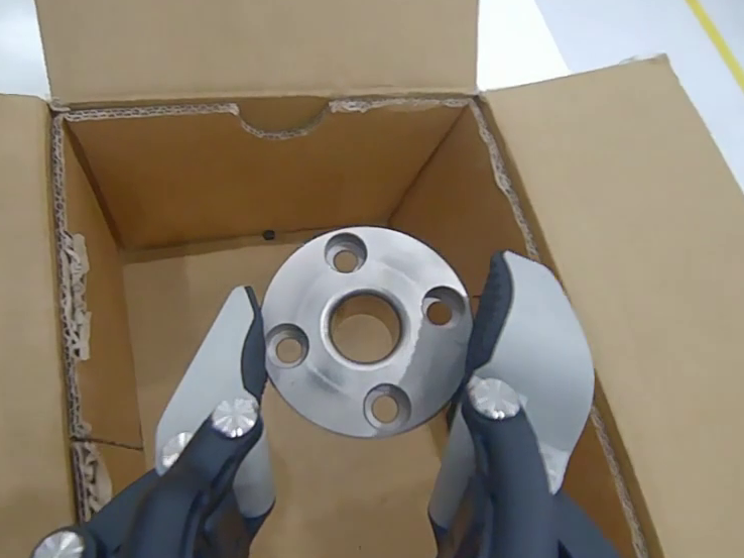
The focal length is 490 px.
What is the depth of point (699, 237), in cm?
25.0
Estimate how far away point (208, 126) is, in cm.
25.6
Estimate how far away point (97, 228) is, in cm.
27.0
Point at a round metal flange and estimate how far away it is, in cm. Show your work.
Position in the image: (398, 391)
Opposite edges: (366, 227), (366, 437)
Size in the image = 437 - 227 = 210 px
Actual size ≈ 5.3 cm
Distance from the camera = focal length × actual size / size in the image = 490 × 5.3 / 210 = 12.4 cm
